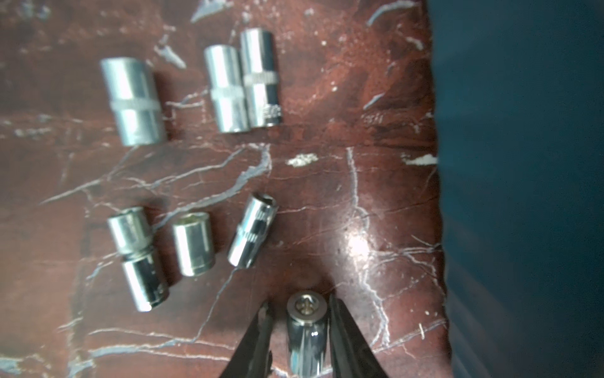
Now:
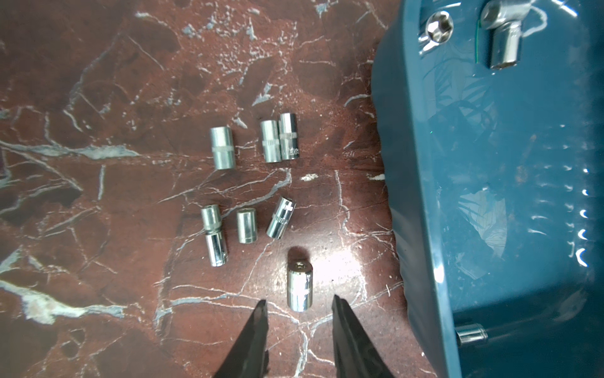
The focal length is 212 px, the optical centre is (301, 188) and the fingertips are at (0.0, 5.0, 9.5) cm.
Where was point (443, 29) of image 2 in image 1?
out of view
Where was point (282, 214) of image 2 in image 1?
[253, 226]
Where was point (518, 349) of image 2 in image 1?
out of view
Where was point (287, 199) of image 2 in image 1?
[261, 200]
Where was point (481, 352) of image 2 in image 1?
out of view
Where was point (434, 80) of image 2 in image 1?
out of view
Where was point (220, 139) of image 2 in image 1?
[122, 84]
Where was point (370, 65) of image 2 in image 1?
out of view
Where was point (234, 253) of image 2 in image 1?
[181, 283]
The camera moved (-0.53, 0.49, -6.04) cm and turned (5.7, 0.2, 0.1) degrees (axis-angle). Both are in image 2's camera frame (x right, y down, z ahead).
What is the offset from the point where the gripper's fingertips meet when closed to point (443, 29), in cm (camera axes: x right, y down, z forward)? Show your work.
Match in image 1: out of view, so can't triangulate
Depth by eye ≈ 11.5 cm
Right of the camera ≈ 7.7 cm
Down from the camera ≈ -8.1 cm
Offset = (right, down, depth) − fingertips = (7.7, -8.1, 11.5) − (0.0, 5.0, 9.5) = (7.7, -13.1, 2.0) cm
Would the fingertips close on that exact spot? no
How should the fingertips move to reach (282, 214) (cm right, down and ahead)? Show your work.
Match in image 1: (253, 226)
Lens distortion: small
Corrected for the turn = (253, 226) rotated by (-5.7, -0.2, -0.1) degrees = (251, 248)
Shift in y = 248 − 214 = 34 px
Pixels from centre = 248 − 188 = 60 px
Depth = (focal length × move down − pixels from centre × move ahead) ÷ shift = (212 × 0.49 − 60 × (-6.04)) ÷ 34 = (103.88 − (-362.4)) ÷ 34 = 466.28 ÷ 34 = 13.7 cm
Right of the camera = (x − centre x) × depth ÷ focal length = (282 − 301) × 13.7 ÷ 212 = -1.2 cm
Down from the camera = (y − centre y) × depth ÷ focal length = (214 − 188) × 13.7 ÷ 212 = 1.7 cm
Offset = (right, down, depth) − fingertips = (-1.2, 1.7, 13.7) − (0.0, 5.0, 9.5) = (-1.2, -3.3, 4.2) cm
Would the fingertips close on that exact spot? no
